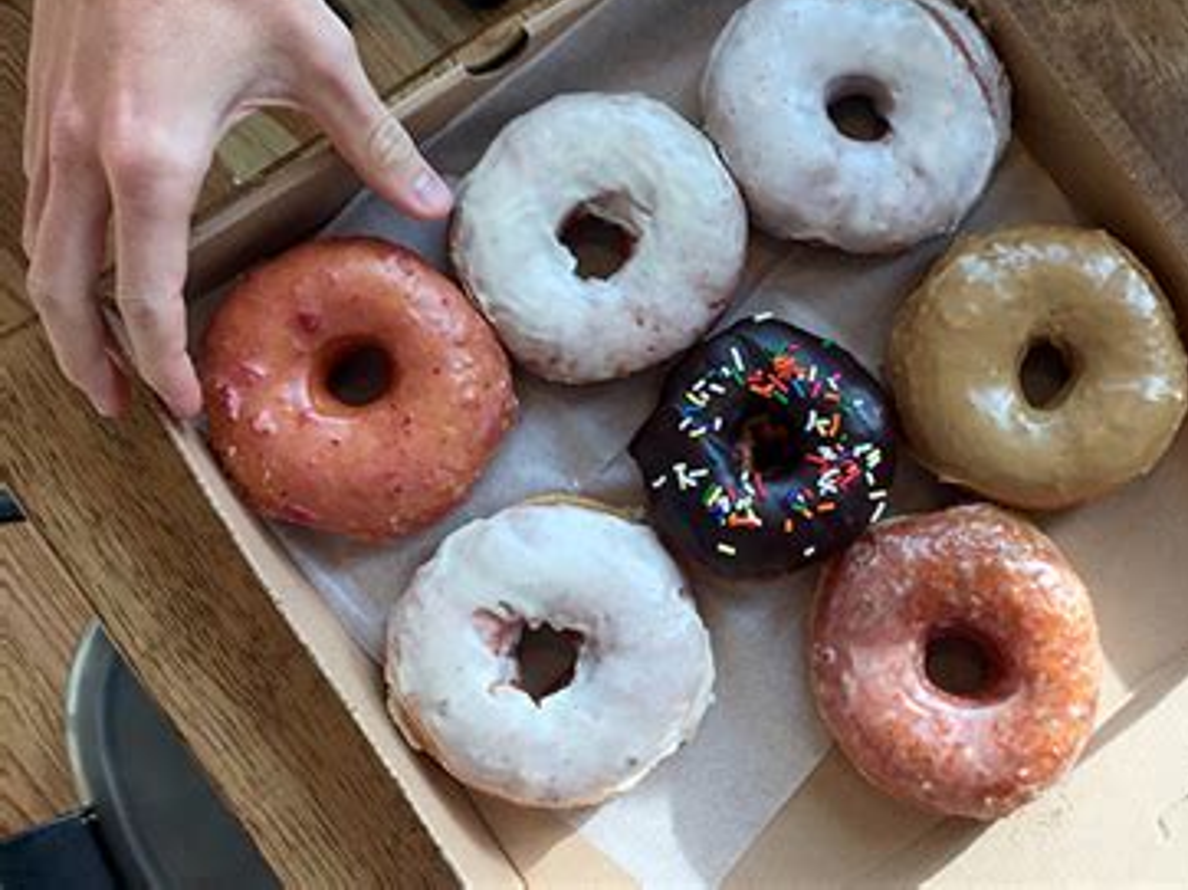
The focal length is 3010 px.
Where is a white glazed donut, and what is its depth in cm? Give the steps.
Pixel: (562, 596)
Opposite edges: (385, 665), (710, 648)
Apparent size = √((710 − 385)² + (665 − 648)²) = 325 px
Actual size ≈ 9.2 cm
Depth = focal length × actual size / apparent size = 3010 × 9.2 / 325 = 85.2 cm
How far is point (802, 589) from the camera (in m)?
0.891
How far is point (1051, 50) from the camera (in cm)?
91.5
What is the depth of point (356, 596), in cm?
86.7
